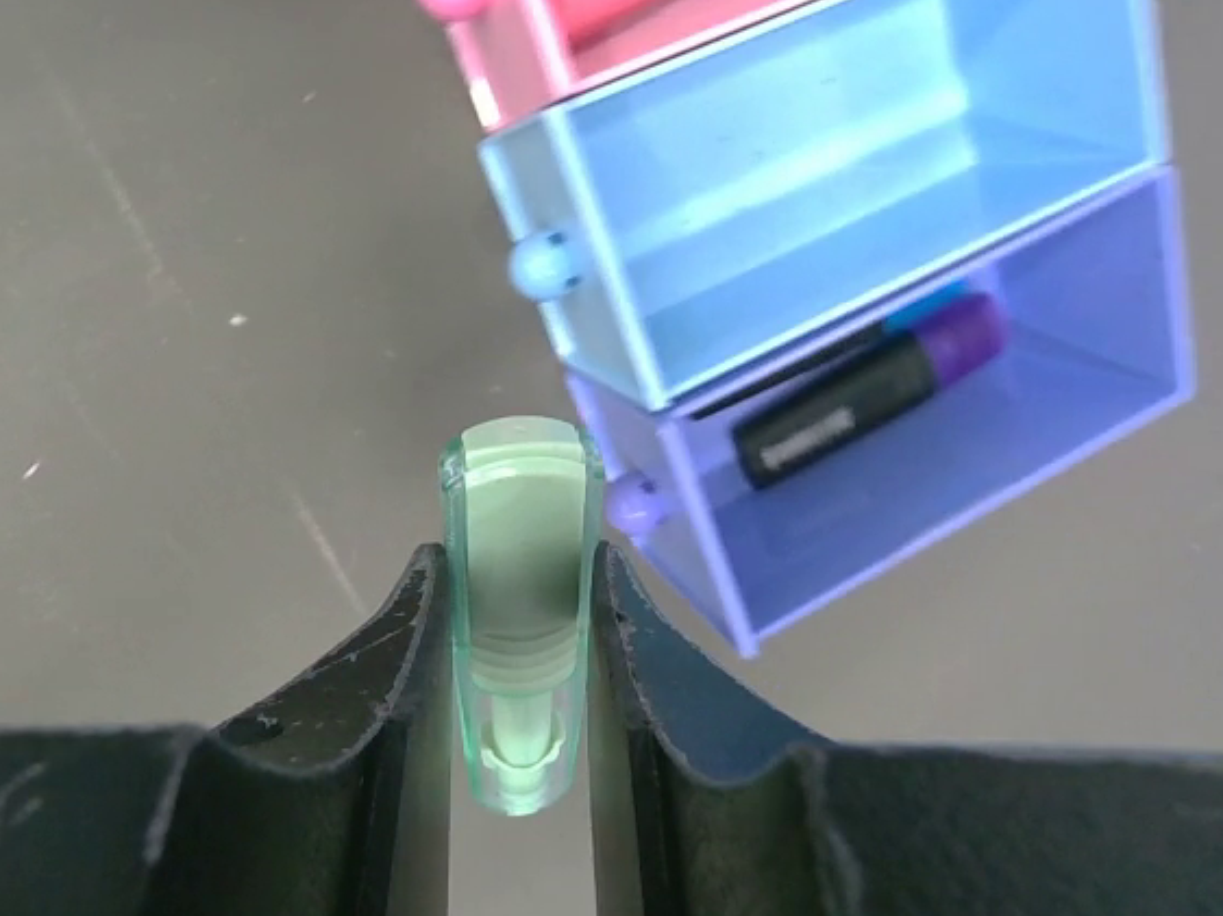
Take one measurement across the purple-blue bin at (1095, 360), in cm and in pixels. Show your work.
Actual size ≈ 18.1 cm
Opposite edges: (623, 529), (1189, 327)
Size in pixels = √((1189 - 623)² + (529 - 327)²) = 601 px
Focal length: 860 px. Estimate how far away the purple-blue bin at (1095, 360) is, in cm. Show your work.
Distance from the camera = focal length × actual size / size in pixels = 860 × 18.1 / 601 = 25.9 cm
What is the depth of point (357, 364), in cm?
26.0
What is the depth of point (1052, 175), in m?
0.259
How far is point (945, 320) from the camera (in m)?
0.296
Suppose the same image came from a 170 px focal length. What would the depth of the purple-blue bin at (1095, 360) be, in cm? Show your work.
Distance from the camera = focal length × actual size / size in pixels = 170 × 18.1 / 601 = 5.1 cm
